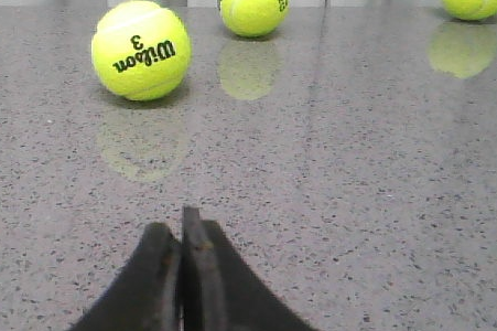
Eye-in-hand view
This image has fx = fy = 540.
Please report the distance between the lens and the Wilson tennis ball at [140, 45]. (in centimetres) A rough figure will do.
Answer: 36 centimetres
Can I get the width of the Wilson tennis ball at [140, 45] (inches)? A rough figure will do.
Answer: 3 inches
